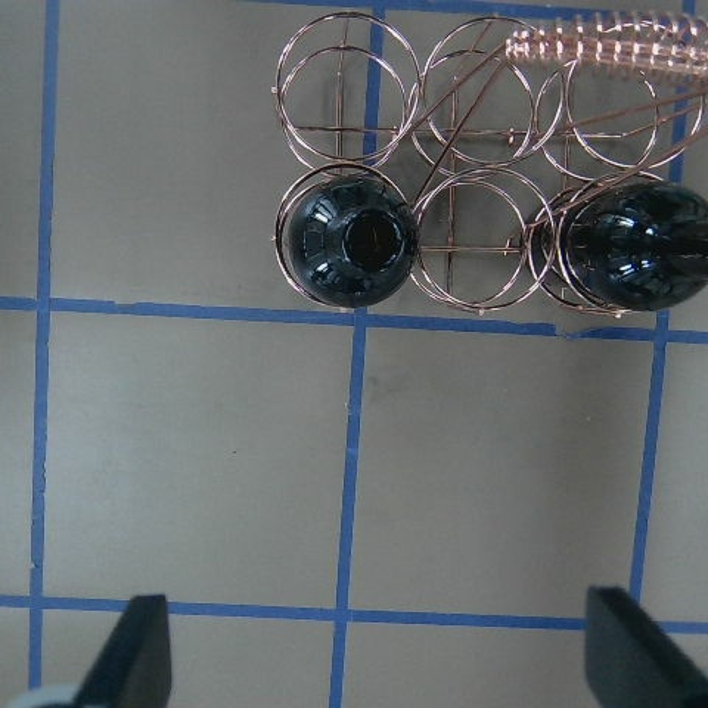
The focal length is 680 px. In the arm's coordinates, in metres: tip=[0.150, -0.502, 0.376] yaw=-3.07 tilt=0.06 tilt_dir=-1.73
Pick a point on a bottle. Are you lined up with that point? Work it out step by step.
Bottle: at (648, 244)
Where the gripper would land: (332, 412)
Gap right in the picture: about 0.157 m
Gap up in the picture: about 0.106 m
Picture right, in the arm's axes = (cos(yaw), sin(yaw)) = (cos(-3.07), sin(-3.07)) = (-0.997, -0.072)
Picture up, in the arm's axes = (-sin(yaw), cos(yaw)) = (0.072, -0.997)
Move = gap right * picture right + gap up * picture up = 0.157 * (-0.997, -0.072) + 0.106 * (0.072, -0.997) = (-0.149, -0.117) m
New position = tip + move = (0.150, -0.502) + (-0.149, -0.117) = (0.001, -0.619) m
Distance to move = sqrt((-0.149)^2 + (-0.117)^2) = 0.189 m
Lined up (within 0.02 m)? 0.189 >= 0.02, so no
